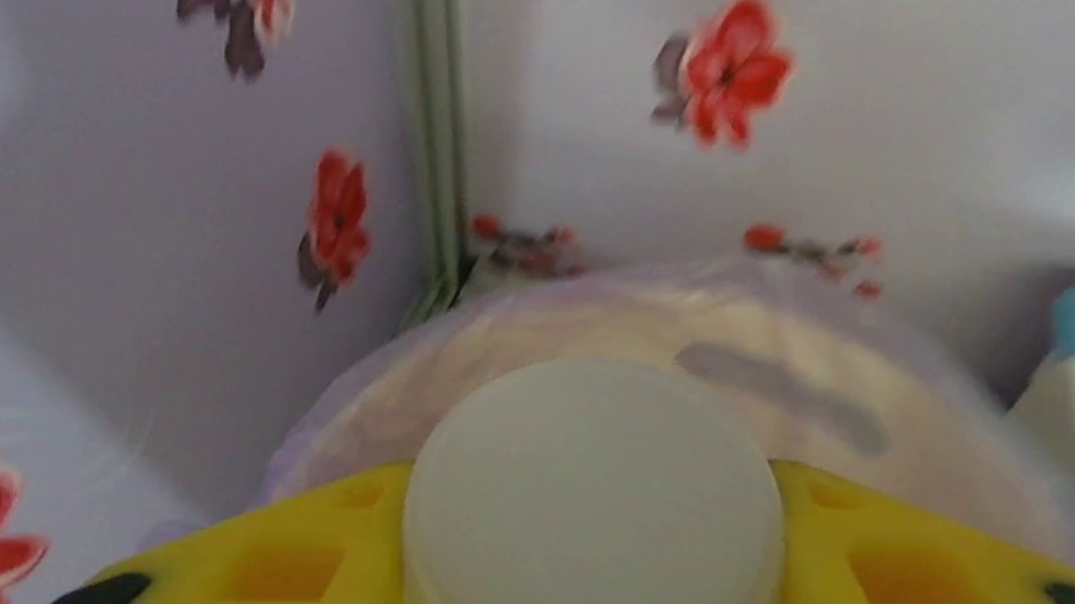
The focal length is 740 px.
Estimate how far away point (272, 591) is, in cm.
7.1
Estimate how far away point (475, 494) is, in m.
0.074
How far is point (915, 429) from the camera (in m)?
0.266
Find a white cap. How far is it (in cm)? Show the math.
Position in the image: (591, 518)
Edge pixels: (404, 518), (782, 518)
Span in pixels = 782 - 404 = 378 px
True span ~ 3.7 cm
Distance = focal length * true span / span in pixels = 740 * 3.7 / 378 = 7.2 cm
